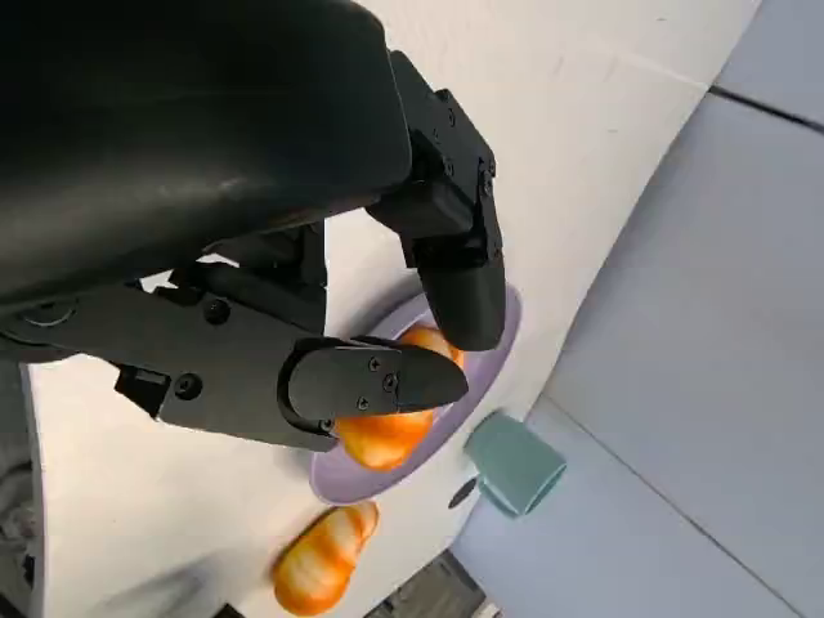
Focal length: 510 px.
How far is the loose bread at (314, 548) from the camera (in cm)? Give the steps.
True size ≈ 5.4 cm
Edges: (293, 538), (354, 568)
Size in the image = √((354 - 293)² + (568 - 538)²) = 68 px
Distance = focal length · true size / size in the image = 510 · 5.4 / 68 = 40.5 cm
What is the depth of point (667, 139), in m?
0.46
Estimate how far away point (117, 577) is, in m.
0.27
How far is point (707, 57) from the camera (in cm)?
41.6
